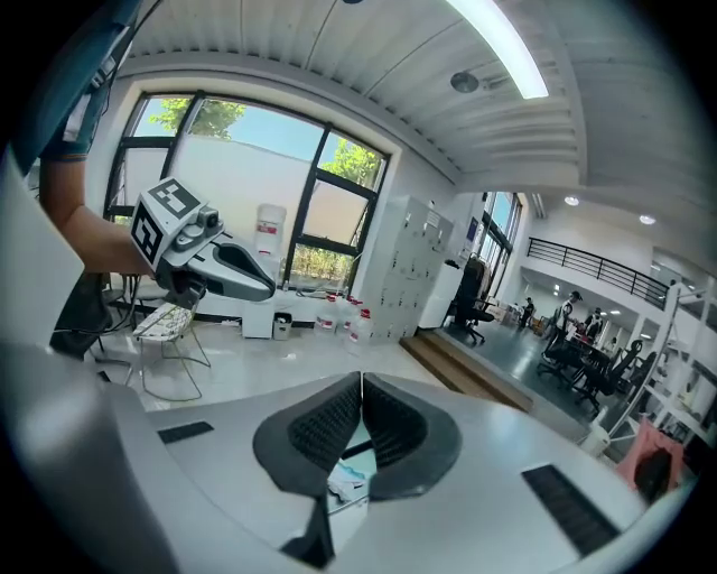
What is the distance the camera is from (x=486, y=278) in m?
4.05

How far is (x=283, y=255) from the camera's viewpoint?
7.757ft

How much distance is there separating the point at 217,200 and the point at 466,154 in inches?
154.02

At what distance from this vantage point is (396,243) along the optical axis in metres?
2.17

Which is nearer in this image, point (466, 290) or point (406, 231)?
point (406, 231)

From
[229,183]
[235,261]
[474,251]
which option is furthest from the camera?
[474,251]

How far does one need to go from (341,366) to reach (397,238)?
5.780ft

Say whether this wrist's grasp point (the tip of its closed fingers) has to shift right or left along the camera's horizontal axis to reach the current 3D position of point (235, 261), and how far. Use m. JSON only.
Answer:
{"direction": "left", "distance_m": 0.209}

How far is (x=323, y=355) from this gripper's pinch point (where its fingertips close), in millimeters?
2127

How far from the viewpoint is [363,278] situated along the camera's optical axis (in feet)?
8.88

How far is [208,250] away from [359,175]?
2.90m

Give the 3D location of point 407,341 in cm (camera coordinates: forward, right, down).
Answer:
(273.8, 78.8, 89.6)

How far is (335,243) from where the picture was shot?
8.846ft

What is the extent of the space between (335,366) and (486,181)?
386.4 cm

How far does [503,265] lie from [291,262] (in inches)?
310.06

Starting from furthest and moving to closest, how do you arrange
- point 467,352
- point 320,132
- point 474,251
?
point 474,251 > point 467,352 > point 320,132

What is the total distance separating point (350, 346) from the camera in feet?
7.29

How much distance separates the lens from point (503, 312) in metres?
5.39

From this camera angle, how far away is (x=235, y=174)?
174.9cm

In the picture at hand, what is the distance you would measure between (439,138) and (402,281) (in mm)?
2421

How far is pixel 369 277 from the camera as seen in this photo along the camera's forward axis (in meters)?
2.59

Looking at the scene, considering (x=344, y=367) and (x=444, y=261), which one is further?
(x=444, y=261)

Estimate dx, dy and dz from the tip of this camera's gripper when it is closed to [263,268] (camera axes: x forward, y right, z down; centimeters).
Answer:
(14.3, -14.9, -8.5)

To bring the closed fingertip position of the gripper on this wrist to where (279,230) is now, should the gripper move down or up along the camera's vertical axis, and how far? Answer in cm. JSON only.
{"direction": "up", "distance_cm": 69.3}

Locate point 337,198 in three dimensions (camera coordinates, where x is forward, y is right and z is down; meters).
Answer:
(2.477, -0.361, -1.415)

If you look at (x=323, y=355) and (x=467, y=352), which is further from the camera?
(x=467, y=352)

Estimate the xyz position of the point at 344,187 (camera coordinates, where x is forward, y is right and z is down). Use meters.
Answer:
(2.413, -0.253, -1.578)
